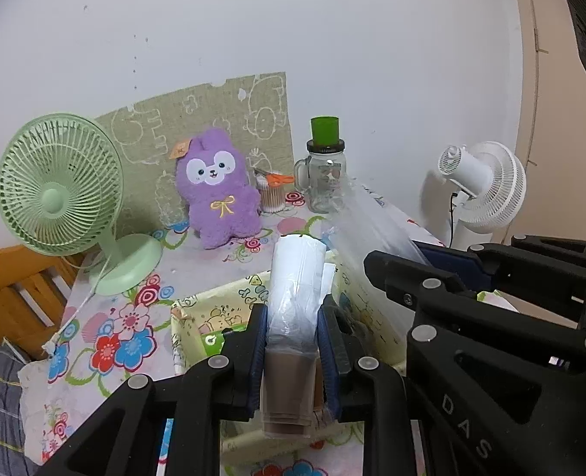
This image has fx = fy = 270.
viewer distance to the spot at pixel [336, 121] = 44cm
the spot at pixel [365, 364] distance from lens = 7cm
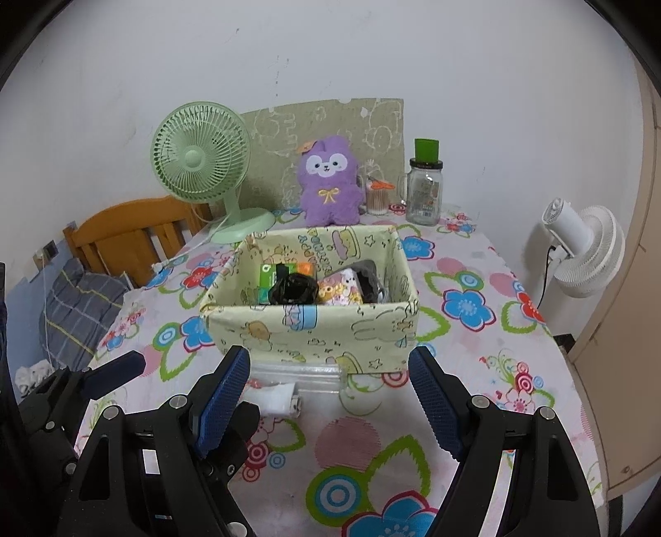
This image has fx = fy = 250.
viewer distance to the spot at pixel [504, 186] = 55cm
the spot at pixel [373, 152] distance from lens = 56cm
